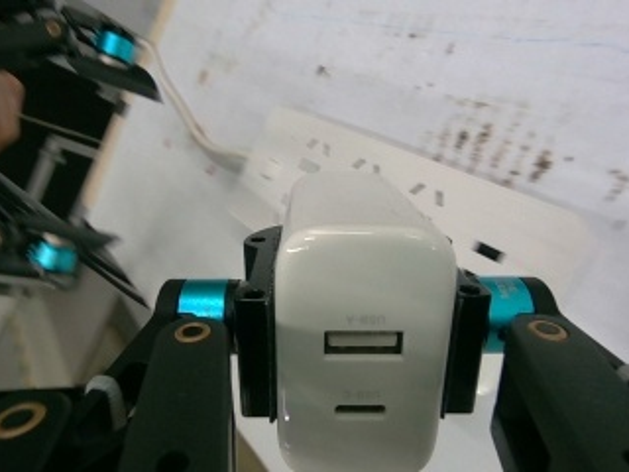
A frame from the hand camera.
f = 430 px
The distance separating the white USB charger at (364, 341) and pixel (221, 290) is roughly 3.0 cm.
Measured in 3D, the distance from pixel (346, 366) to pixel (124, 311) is 198.1 cm.
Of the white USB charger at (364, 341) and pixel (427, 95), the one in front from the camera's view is the white USB charger at (364, 341).
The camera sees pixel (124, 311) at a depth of 184.5 cm.
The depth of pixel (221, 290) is 8.6 cm.
